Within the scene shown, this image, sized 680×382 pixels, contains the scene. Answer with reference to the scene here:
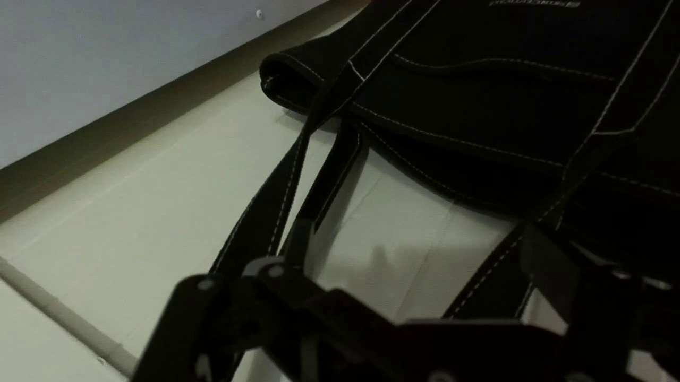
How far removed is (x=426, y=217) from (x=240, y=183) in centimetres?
19.3

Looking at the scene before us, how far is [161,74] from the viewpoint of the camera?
1.532ft

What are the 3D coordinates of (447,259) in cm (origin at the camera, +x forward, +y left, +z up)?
(32.2, -8.6, -5.5)

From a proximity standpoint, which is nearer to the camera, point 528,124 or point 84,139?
point 528,124

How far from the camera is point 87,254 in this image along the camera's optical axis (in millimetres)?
350

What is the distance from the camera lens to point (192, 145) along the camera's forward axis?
46.4 cm

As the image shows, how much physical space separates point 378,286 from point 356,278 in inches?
0.73

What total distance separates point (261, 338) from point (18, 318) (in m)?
0.278

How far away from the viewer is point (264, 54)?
640 mm

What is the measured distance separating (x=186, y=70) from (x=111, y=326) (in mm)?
327

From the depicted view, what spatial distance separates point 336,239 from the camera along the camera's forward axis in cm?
34.0

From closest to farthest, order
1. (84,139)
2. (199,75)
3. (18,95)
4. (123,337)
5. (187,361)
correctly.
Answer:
(187,361), (123,337), (18,95), (84,139), (199,75)

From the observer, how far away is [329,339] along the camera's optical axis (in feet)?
0.285

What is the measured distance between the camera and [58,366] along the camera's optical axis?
257mm

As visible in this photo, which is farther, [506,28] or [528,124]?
[506,28]

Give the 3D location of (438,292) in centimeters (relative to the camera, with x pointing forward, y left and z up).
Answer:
(30.1, -7.3, -7.6)

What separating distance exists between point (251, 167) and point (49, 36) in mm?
215

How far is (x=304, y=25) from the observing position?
731mm

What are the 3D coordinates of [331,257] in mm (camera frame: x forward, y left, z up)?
(327, 10, -54)

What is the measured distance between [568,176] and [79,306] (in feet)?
1.258

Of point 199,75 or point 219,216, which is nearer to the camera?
point 219,216

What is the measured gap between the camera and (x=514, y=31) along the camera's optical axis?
0.382 m

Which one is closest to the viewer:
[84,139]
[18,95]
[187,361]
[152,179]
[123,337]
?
[187,361]
